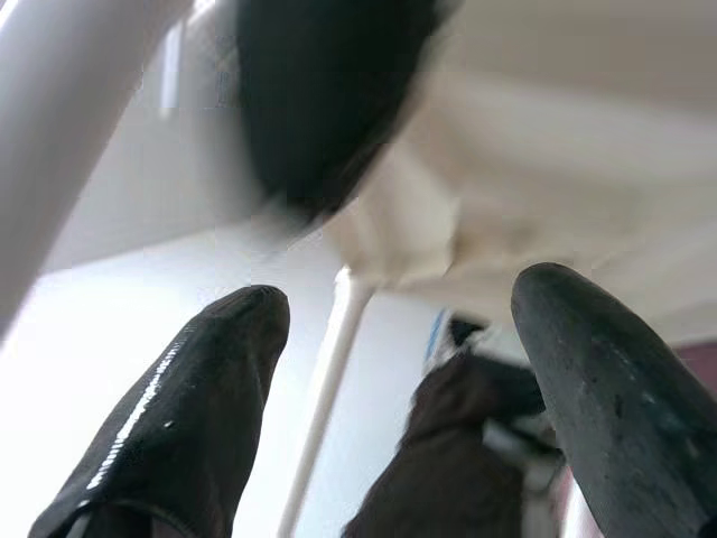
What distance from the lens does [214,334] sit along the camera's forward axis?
0.072m

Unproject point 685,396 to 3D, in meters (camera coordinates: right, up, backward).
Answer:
(0.041, -0.016, -0.057)

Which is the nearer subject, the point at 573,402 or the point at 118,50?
the point at 573,402

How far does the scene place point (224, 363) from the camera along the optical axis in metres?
0.069

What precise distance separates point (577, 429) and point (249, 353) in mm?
55

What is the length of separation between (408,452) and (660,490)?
856 millimetres

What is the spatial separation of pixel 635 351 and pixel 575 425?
0.055ft

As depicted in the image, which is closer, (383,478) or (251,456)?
(251,456)

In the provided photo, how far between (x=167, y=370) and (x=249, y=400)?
0.60 inches

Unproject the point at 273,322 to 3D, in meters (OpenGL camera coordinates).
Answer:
(-0.017, -0.010, -0.089)

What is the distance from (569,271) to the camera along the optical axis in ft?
0.294

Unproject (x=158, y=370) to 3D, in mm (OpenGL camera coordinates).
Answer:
(-28, -14, -64)

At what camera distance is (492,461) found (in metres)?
0.845

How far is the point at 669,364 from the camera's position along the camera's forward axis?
0.061 m

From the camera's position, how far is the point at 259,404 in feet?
0.259

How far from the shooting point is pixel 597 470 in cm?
6.8

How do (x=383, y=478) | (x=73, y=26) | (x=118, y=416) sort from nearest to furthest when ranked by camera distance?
1. (x=118, y=416)
2. (x=73, y=26)
3. (x=383, y=478)

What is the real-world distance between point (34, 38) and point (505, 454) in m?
0.911

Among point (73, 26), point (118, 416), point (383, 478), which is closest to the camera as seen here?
point (118, 416)

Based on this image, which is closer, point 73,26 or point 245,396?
point 245,396

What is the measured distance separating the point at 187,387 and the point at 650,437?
0.061 meters

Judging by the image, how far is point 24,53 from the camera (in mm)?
123

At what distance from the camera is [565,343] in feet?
0.249
